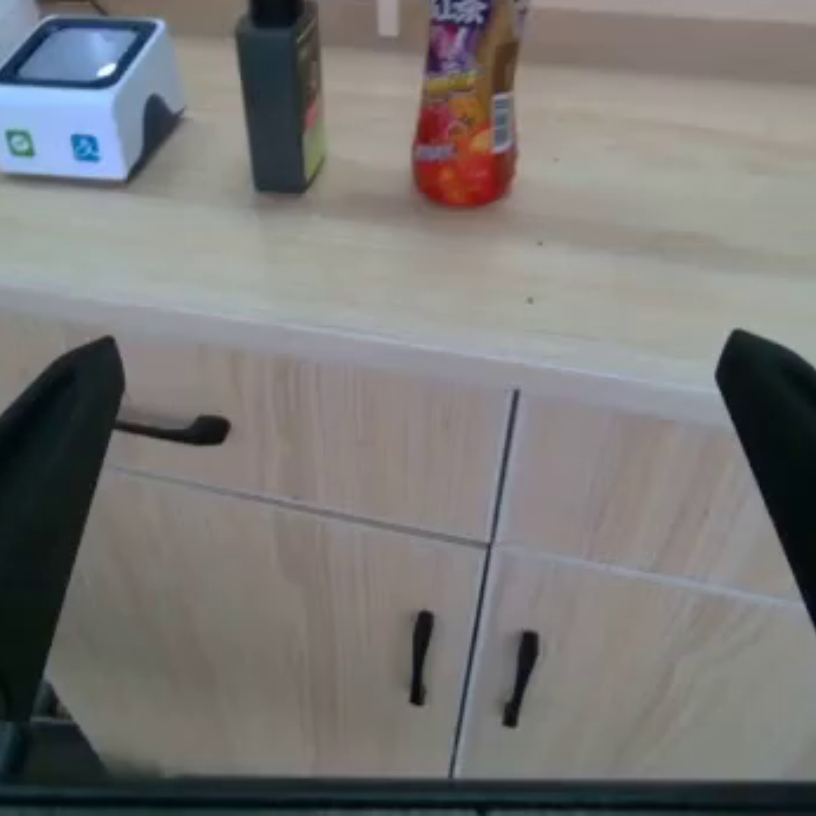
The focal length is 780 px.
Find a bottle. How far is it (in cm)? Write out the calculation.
Pixel: (458, 133)
Opposite edges: (422, 82), (512, 88)
Apparent size = sqrt((512 - 422)^2 + (88 - 82)^2) = 90 px
Physical size: about 5.0 cm
Depth = focal length * physical size / apparent size = 780 * 5.0 / 90 = 43.3 cm
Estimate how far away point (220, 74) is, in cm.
63.2
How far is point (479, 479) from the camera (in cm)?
44.1
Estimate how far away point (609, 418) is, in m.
0.386
